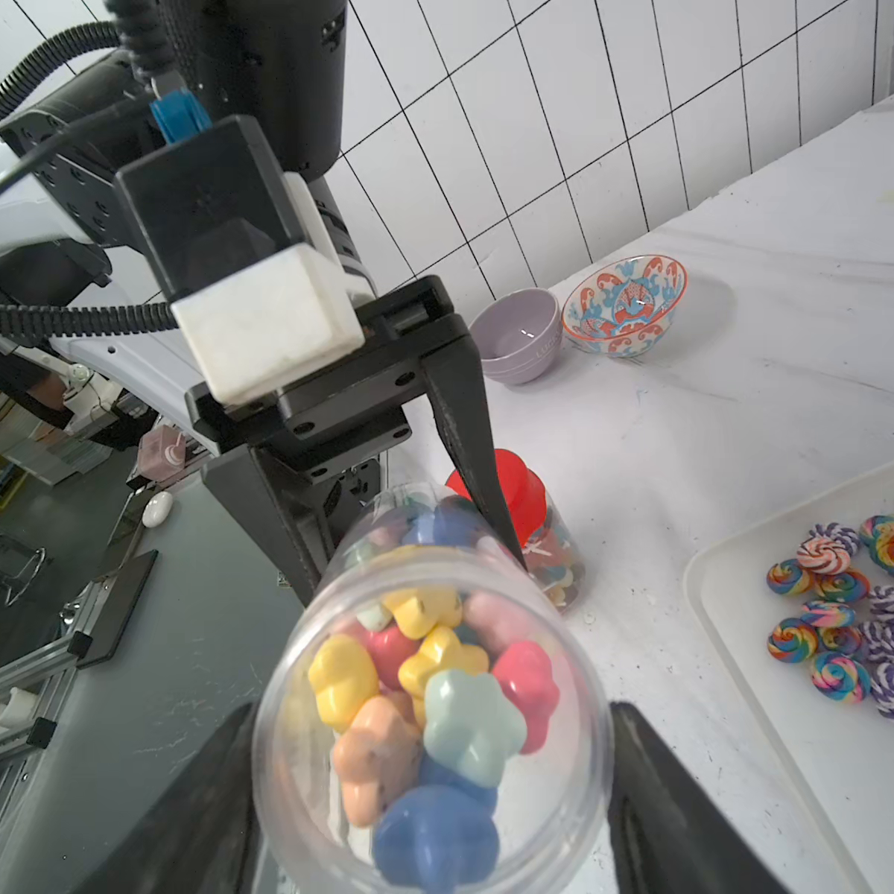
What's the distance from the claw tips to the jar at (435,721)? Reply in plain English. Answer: The gap between the jaw tips and the jar at (435,721) is about 0.5 inches.
